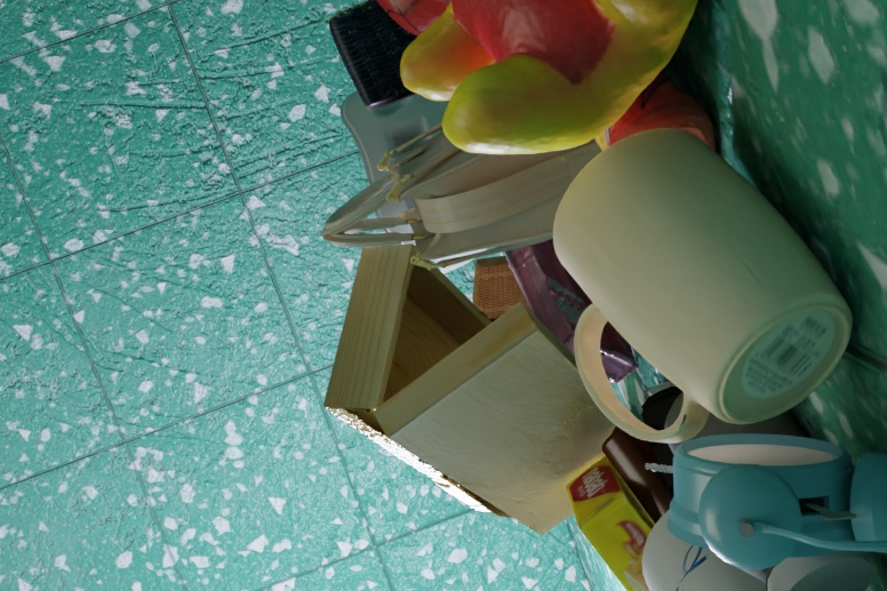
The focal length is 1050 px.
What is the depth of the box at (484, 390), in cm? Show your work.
Endpoints: (343, 321), (602, 457)
Actual size ≈ 21.7 cm
Apparent size = √((602 − 343)² + (457 − 321)²) = 293 px
Depth = focal length × actual size ÷ apparent size = 1050 × 21.7 ÷ 293 = 77.8 cm
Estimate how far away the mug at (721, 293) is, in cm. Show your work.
Endpoints: (583, 167), (818, 386)
Actual size ≈ 12.9 cm
Apparent size = √((818 − 583)² + (386 − 167)²) = 321 px
Depth = focal length × actual size ÷ apparent size = 1050 × 12.9 ÷ 321 = 42.2 cm
